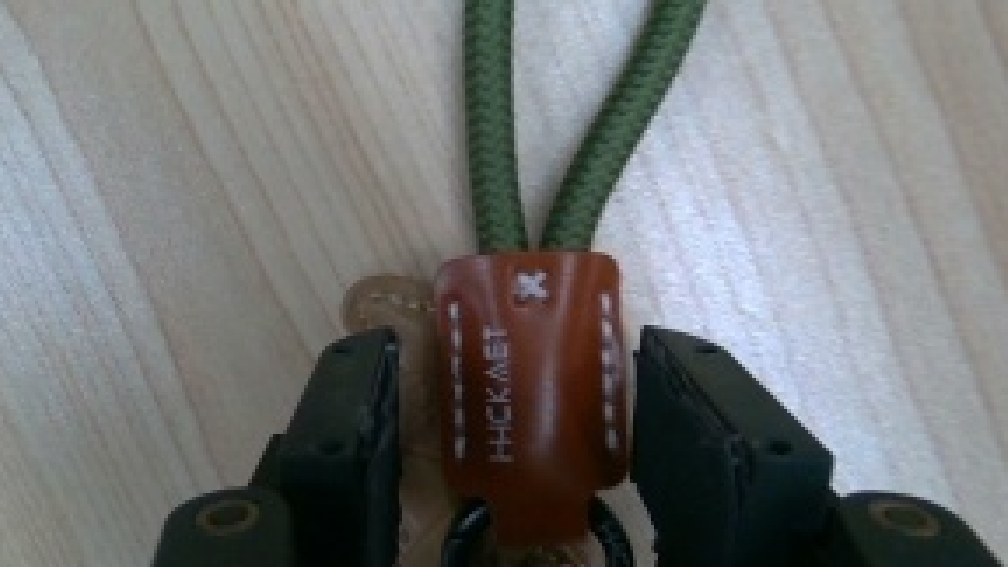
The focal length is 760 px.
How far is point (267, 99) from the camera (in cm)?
11.5
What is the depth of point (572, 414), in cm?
8.5
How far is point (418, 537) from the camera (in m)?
0.10
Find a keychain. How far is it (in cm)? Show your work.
Pixel: (530, 330)
Endpoints: (431, 304), (622, 329)
Apparent size = √((622 − 431)² + (329 − 304)²) = 193 px
Real size ≈ 2.2 cm
Distance from the camera = focal length × real size / apparent size = 760 × 2.2 / 193 = 8.7 cm
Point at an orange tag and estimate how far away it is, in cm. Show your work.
Pixel: (533, 414)
Endpoints: (526, 252), (539, 542)
Apparent size = √((539 − 526)² + (542 − 252)²) = 290 px
Real size ≈ 3.3 cm
Distance from the camera = focal length × real size / apparent size = 760 × 3.3 / 290 = 8.6 cm
